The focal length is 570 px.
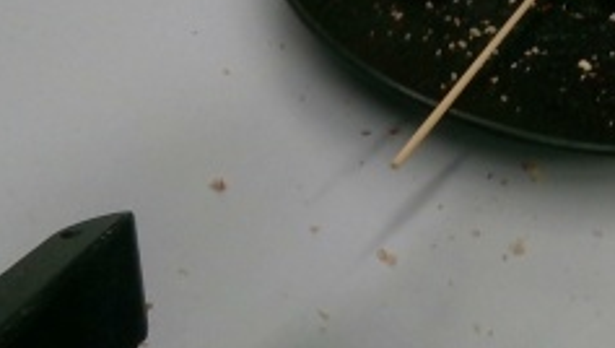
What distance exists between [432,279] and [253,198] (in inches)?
2.24

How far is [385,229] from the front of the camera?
0.532 ft

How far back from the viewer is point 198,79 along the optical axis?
19.7 cm

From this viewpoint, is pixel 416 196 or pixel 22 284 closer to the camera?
pixel 22 284

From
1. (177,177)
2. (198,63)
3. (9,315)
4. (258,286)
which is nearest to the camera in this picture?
(9,315)

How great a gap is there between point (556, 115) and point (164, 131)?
12.1cm

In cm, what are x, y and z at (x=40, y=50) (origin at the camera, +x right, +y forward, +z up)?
(-9.3, 20.4, 4.3)

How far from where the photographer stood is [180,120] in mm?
185

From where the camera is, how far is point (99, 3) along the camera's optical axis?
0.219 meters

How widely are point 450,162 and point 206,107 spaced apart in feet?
0.267

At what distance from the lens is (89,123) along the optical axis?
7.26 inches

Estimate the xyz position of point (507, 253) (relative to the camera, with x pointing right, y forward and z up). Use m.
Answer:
(0.058, 0.158, -0.023)

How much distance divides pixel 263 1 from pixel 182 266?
0.115 metres

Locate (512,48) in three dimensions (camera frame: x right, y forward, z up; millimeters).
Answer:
(72, 195, 44)

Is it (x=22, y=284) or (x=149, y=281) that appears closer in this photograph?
(x=22, y=284)

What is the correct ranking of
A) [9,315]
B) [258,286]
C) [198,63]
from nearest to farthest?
1. [9,315]
2. [258,286]
3. [198,63]

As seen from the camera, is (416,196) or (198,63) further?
(198,63)

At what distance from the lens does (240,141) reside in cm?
18.1

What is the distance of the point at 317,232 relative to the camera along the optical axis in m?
0.162

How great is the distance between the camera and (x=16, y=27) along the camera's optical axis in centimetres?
21.1

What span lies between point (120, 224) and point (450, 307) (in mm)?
95

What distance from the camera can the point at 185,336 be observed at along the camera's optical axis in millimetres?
143
